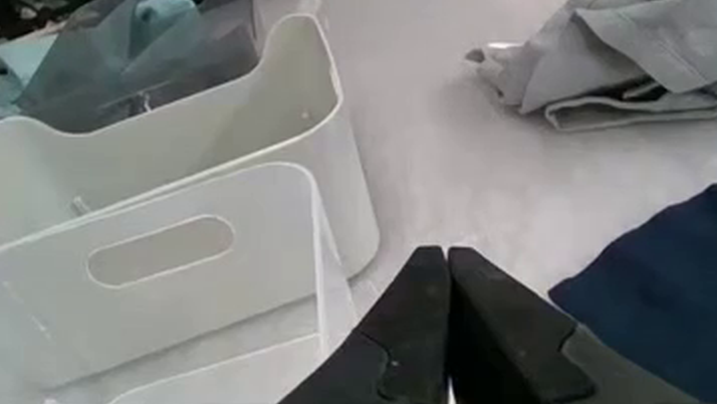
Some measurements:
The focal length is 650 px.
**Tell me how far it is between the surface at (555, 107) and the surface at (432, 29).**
I'd say 17.1 cm.

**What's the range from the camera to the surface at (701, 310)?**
Approximately 21.9 cm.

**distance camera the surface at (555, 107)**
Its depth is about 33.8 cm.

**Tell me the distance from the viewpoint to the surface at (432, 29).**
Roughly 48.1 cm.

